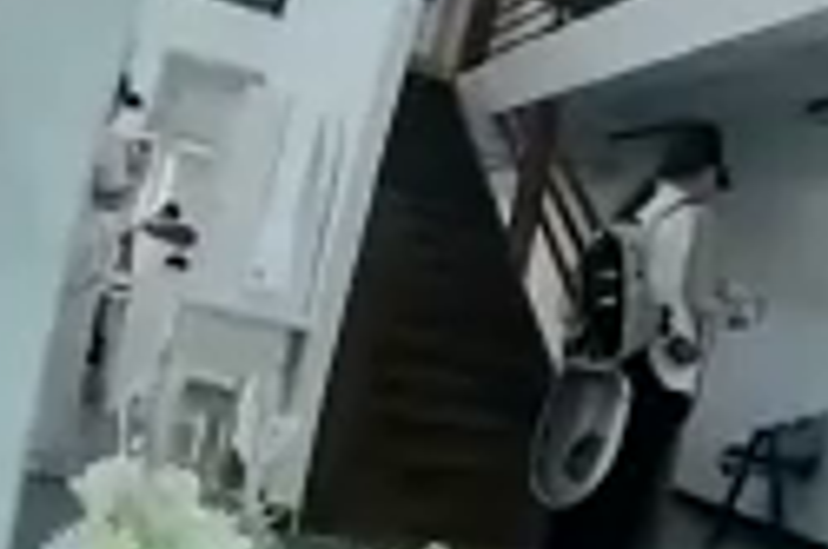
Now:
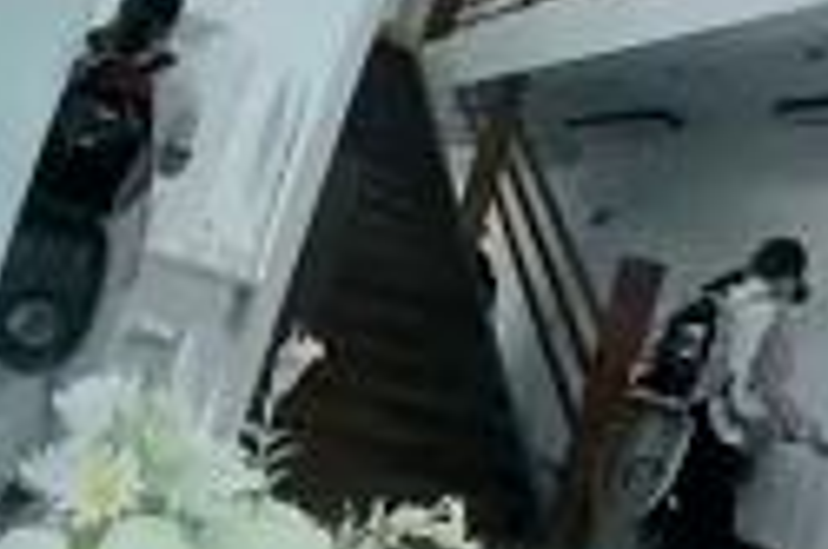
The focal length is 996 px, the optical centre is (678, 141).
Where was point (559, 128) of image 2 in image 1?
[599, 146]
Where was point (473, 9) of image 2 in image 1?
[504, 36]
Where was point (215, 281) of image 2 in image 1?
[267, 327]
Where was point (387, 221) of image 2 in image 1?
[434, 252]
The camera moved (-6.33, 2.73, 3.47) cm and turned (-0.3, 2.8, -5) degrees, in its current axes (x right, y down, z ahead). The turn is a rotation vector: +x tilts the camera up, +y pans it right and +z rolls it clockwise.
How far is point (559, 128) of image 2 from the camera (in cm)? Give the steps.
In image 1: (599, 146)
Lens distortion: small
Corrected for the turn = (599, 146) rotated by (0.3, -2.8, 5) degrees = (550, 132)
Disparity in x = 550 - 559 = -9 px, too small to triangulate
Estimated depth ≈ 572.3 cm
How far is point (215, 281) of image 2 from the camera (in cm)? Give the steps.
In image 1: (267, 327)
Lens distortion: too large to triangulate
Estimated depth ≈ 329.1 cm
